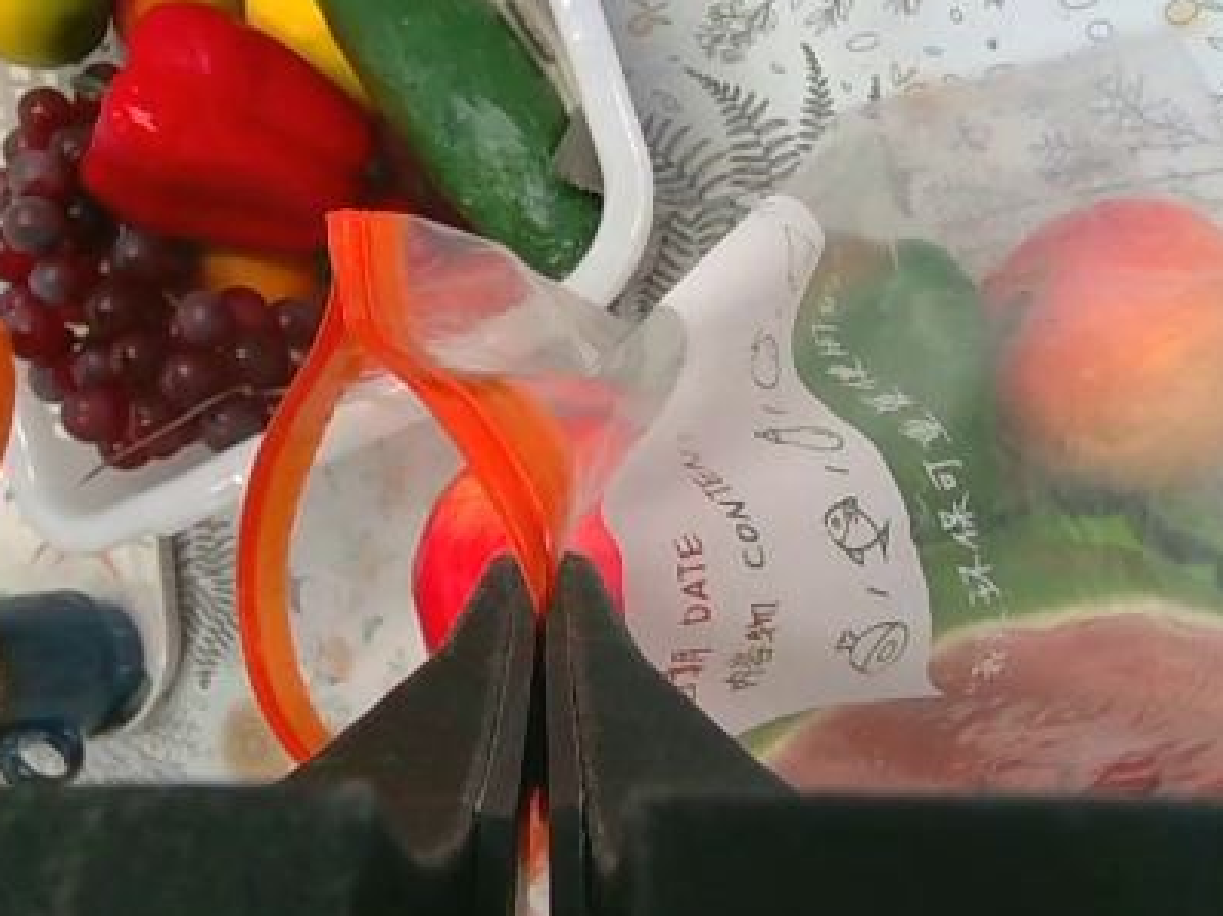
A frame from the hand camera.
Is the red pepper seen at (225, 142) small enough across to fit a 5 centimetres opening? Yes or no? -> no
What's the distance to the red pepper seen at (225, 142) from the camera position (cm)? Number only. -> 38.8
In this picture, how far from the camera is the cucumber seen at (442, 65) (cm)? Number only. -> 34.7
